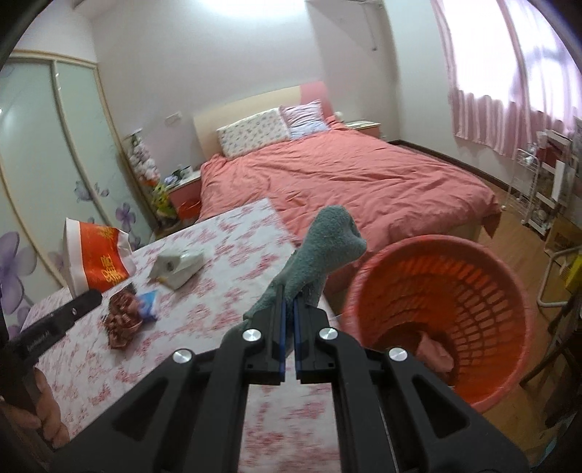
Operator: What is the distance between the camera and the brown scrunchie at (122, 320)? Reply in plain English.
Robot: The z-distance from the camera to the brown scrunchie at (122, 320) is 25.2 centimetres.
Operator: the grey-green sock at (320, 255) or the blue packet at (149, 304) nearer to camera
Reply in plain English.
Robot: Weighing the grey-green sock at (320, 255) against the blue packet at (149, 304) for camera distance, the nearer is the grey-green sock.
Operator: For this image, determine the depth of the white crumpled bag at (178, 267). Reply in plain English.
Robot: In this image, the depth of the white crumpled bag at (178, 267) is roughly 33.6 centimetres.
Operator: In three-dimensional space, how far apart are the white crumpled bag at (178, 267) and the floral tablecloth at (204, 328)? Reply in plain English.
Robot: Going straight from the white crumpled bag at (178, 267) to the floral tablecloth at (204, 328) covers 11.9 centimetres.
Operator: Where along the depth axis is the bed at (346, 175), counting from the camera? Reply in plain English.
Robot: The bed at (346, 175) has a depth from the camera of 117.2 centimetres.
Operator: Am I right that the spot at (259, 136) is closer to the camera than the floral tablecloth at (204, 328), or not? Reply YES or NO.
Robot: NO
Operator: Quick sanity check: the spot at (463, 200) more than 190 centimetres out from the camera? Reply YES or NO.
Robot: NO
